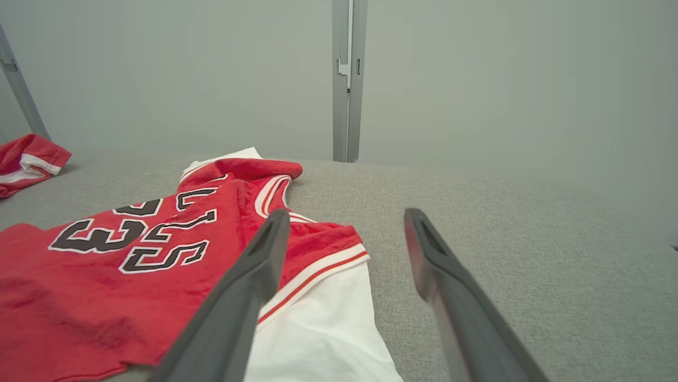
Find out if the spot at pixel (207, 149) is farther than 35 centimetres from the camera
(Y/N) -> Y
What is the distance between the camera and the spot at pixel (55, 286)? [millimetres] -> It's 205 millimetres away.
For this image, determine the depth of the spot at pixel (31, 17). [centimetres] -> It's roughly 67.4 centimetres from the lens.
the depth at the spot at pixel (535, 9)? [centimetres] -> Estimated at 52.8 centimetres.
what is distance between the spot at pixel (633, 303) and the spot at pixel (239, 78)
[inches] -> My estimate is 30.7 inches.
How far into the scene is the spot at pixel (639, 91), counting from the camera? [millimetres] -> I'd estimate 572 millimetres.
